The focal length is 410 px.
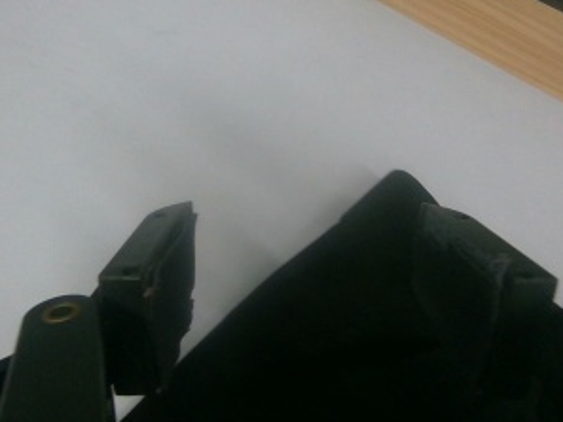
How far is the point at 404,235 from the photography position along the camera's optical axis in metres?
0.114

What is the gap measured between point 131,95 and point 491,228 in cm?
14.7

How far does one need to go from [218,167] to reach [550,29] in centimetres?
21.4

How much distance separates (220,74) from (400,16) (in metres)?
0.096

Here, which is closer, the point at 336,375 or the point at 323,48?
the point at 336,375

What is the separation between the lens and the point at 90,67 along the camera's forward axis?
0.550 feet

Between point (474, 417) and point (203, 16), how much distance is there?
18.4 cm

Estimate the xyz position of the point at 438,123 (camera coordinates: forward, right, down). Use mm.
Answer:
(173, 65, -36)

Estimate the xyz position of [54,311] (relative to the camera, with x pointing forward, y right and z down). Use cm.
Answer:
(6.4, -3.6, 1.6)

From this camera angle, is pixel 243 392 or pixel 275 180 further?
pixel 275 180

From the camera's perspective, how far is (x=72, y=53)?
0.170 metres

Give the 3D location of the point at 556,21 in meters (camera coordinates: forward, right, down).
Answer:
(0.242, 0.157, -0.109)

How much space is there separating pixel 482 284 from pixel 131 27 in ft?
0.578

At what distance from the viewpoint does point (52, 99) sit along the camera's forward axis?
0.520 feet

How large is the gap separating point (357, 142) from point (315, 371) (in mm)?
96

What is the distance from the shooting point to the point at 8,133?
0.150 meters

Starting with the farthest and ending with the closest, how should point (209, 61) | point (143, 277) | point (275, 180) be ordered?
point (209, 61) > point (275, 180) > point (143, 277)

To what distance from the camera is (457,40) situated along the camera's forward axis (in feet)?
0.732

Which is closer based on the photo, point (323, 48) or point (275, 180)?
point (275, 180)

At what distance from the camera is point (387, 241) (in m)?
0.113

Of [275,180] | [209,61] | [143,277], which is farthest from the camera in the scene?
[209,61]

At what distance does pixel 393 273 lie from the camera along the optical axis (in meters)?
0.109

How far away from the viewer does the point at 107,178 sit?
0.145m
